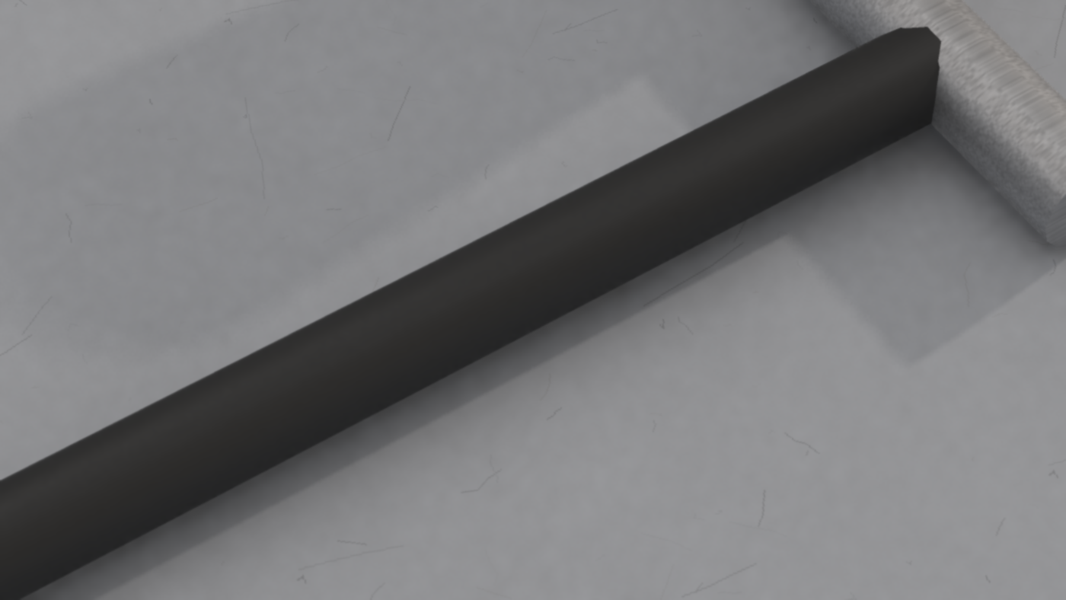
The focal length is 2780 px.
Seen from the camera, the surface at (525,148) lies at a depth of 68.3 centimetres.
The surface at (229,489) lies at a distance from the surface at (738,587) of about 11.4 centimetres.
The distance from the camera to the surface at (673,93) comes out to 69.4 centimetres.
